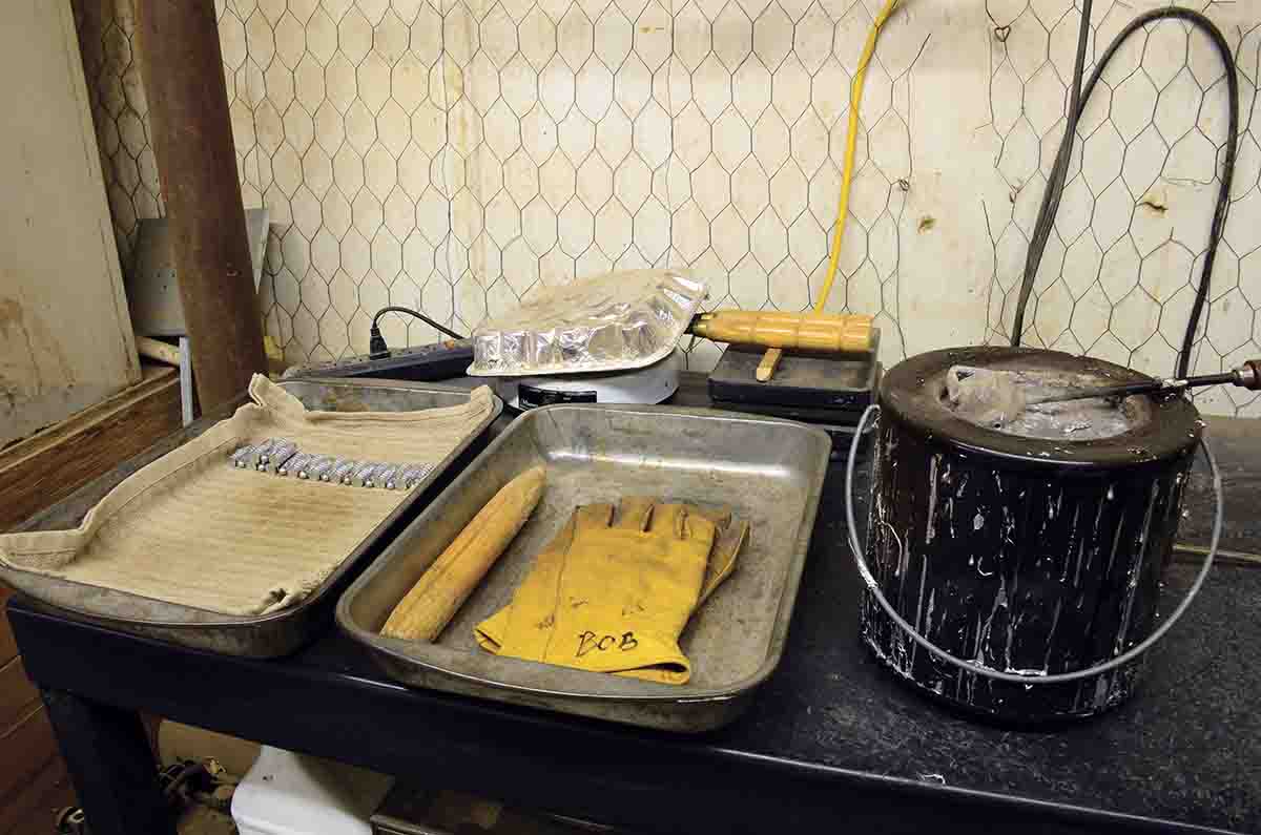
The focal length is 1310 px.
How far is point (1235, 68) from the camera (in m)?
1.183
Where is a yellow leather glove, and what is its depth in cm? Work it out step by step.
Position in the image: (617, 589)
Edge pixels: (488, 650), (745, 526)
Size in pixels = sqrt((745 - 488)**2 + (650 - 526)**2) = 285 px
Actual size ~ 18.3 cm
Depth = focal length * actual size / size in pixels = 1310 * 18.3 / 285 = 84.1 cm
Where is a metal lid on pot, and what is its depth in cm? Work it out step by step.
Position in the image: (1047, 431)
Edge pixels: (881, 388), (1198, 433)
Size in pixels = sqrt((1198 - 881)**2 + (433 - 388)**2) = 320 px
Actual size ~ 17.5 cm
Depth = focal length * actual size / size in pixels = 1310 * 17.5 / 320 = 71.6 cm
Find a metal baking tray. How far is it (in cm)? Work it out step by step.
Position in the image: (223, 625)
Edge pixels: (71, 613), (499, 401)
Size in pixels = sqrt((499 - 71)**2 + (613 - 401)**2) = 478 px
Actual size ~ 29.6 cm
Depth = focal length * actual size / size in pixels = 1310 * 29.6 / 478 = 81.1 cm
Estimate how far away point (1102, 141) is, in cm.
124.7
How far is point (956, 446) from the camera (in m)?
0.686
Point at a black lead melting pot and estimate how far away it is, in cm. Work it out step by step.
Position in the image: (1020, 539)
Edge pixels: (1003, 717), (1038, 350)
Size in pixels = sqrt((1038 - 1003)**2 + (717 - 350)**2) = 369 px
Actual size ~ 19.9 cm
Depth = focal length * actual size / size in pixels = 1310 * 19.9 / 369 = 70.6 cm
